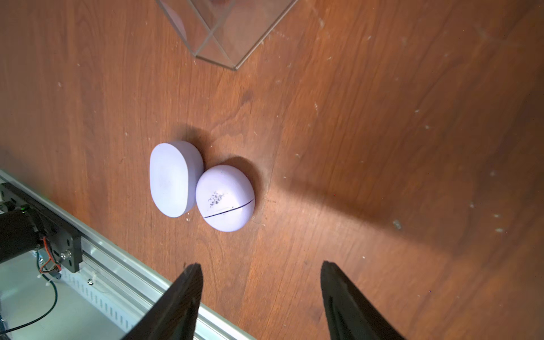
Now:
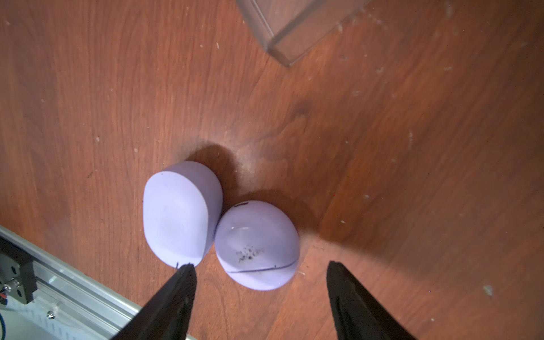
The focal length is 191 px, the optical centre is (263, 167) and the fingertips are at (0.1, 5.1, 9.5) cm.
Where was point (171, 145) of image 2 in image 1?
[171, 132]
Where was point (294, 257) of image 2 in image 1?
[246, 201]
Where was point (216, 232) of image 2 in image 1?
[196, 188]
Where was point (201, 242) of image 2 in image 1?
[184, 193]
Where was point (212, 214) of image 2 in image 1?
[192, 173]
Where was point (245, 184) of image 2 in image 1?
[218, 155]
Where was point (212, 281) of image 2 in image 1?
[201, 239]
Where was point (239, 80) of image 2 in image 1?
[208, 83]
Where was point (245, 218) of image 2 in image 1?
[214, 175]
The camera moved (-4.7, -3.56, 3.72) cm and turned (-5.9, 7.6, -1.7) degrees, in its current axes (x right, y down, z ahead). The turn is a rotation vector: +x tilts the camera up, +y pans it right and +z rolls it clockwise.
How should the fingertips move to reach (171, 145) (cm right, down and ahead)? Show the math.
Same point in image 1: (171, 132)
Lens distortion: small
Without the rotation = (171, 132) rotated by (5.9, -7.6, 1.7) degrees = (136, 104)
Shift in y = 104 - 145 = -41 px
Pixels from centre = 104 - 167 = -63 px
Depth = (focal length · move down - pixels from centre · move ahead) / shift = (191 · (-3.56) - (-63) · 3.72) / (-41) = (-679.96 - (-234.36)) / (-41) = -445.6 / (-41) = 10.9 cm
Right of the camera ≈ -5.2 cm
Down from the camera ≈ -1.1 cm
Offset = (right, down, depth) - fingertips = (-5.2, -1.1, 10.9) - (0.1, 5.1, 9.5) = (-5.3, -6.2, 1.4) cm
Between the fingers? no
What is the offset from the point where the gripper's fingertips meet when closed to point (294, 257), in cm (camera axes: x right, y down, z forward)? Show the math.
Same point in image 1: (246, 201)
Lens distortion: small
Without the rotation = (246, 201) rotated by (5.9, -7.6, 1.7) degrees = (220, 181)
Shift in y = 181 - 257 = -76 px
Pixels from centre = 181 - 167 = 14 px
Depth = (focal length · move down - pixels from centre · move ahead) / shift = (191 · (-3.56) - 14 · 3.72) / (-76) = (-679.96 - 52.08) / (-76) = -732.04 / (-76) = 9.6 cm
Right of the camera ≈ 1.6 cm
Down from the camera ≈ 4.3 cm
Offset = (right, down, depth) - fingertips = (1.6, 4.3, 9.6) - (0.1, 5.1, 9.5) = (1.5, -0.8, 0.1) cm
Between the fingers? yes
